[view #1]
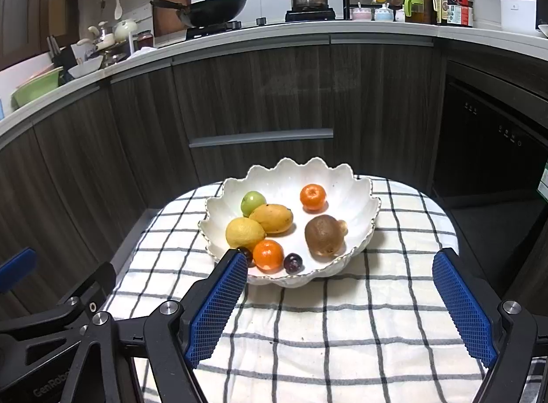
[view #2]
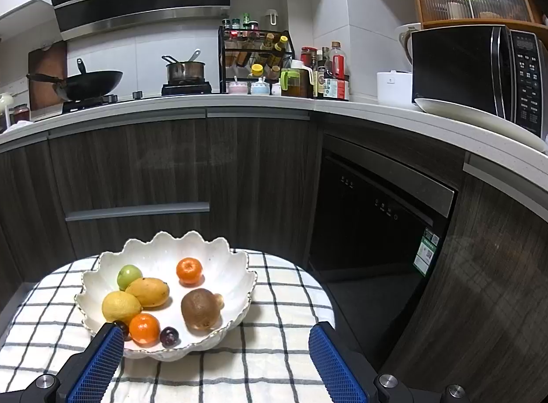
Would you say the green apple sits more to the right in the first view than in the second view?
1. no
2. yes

2.

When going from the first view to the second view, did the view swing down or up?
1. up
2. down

1.

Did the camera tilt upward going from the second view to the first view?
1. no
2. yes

1.

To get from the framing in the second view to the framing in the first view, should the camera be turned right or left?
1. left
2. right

1.

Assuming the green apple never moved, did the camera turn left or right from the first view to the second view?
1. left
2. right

2.

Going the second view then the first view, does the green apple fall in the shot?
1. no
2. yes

1.

